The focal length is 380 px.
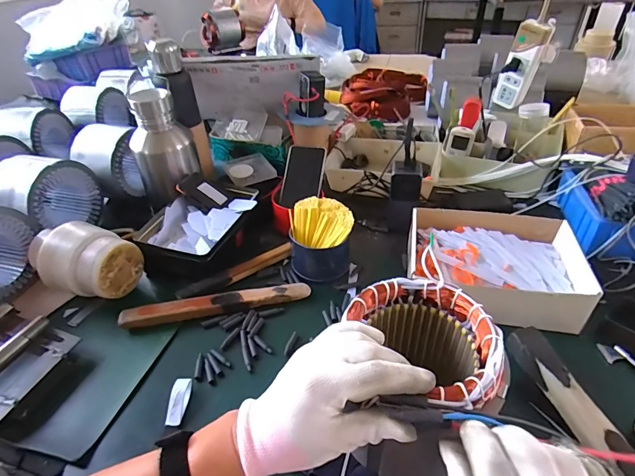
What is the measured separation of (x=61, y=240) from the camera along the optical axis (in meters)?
0.565

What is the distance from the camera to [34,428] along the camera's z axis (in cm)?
46.1

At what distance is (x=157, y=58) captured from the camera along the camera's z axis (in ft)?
2.473

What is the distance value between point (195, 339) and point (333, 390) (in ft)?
1.115

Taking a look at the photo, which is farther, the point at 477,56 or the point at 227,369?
the point at 477,56

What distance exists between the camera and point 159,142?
0.749 metres

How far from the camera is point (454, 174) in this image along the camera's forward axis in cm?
86.4

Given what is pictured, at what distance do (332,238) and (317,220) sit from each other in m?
0.038

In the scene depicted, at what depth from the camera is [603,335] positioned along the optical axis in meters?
0.540

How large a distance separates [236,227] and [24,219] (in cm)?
34.7

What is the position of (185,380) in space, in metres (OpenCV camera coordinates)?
(-0.167, 0.182, 0.487)

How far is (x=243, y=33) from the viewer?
6.079ft

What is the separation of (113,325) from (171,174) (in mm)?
324

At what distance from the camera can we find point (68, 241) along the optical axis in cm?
56.5

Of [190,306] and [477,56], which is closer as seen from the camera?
[190,306]

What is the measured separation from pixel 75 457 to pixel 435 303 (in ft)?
1.391

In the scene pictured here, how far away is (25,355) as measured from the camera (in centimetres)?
50.7

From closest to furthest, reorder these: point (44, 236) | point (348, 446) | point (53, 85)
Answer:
point (348, 446) < point (44, 236) < point (53, 85)

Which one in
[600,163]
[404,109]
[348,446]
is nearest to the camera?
[348,446]

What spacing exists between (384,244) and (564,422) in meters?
0.406

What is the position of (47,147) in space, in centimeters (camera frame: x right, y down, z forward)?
(-65.4, -21.9, 93.0)

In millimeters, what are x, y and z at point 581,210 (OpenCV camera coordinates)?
(474, -49, 686)

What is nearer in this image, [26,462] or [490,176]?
[26,462]
